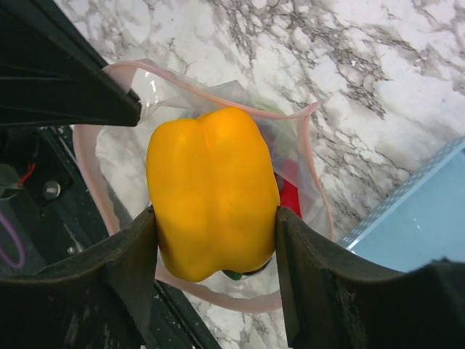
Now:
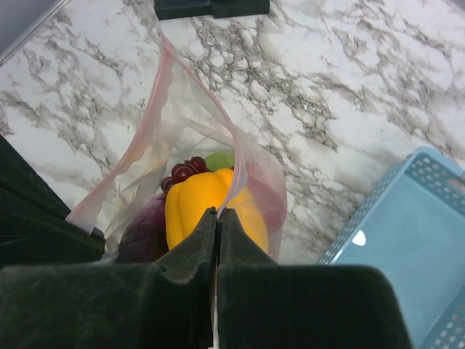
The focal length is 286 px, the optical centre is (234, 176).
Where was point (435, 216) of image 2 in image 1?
out of view
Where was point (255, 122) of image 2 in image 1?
[292, 75]
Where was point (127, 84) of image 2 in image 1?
[158, 20]
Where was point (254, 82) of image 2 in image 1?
[298, 29]
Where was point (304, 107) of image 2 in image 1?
[352, 63]
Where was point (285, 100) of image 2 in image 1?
[330, 53]
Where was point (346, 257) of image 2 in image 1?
[376, 240]
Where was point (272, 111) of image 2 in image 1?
[313, 64]
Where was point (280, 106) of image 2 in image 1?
[323, 59]
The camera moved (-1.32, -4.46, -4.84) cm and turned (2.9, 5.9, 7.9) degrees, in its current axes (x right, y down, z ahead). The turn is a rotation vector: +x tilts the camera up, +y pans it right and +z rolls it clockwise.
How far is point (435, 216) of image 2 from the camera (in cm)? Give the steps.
In image 1: out of view, so can't triangulate
Estimated depth: about 44.2 cm
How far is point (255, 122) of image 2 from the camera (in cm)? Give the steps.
In image 1: (292, 75)
Lens distortion: small
Without the rotation = (292, 75) rotated by (-2.9, -5.9, -7.9) degrees = (248, 87)
Shift in y = 87 - 122 = -35 px
Pixels from centre = 87 - 176 = -89 px
Depth = (focal length * move down - pixels from centre * move ahead) / shift = (286 * (-4.46) - (-89) * (-4.84)) / (-35) = (-1275.56 - 430.76) / (-35) = -1706.32 / (-35) = 48.8 cm
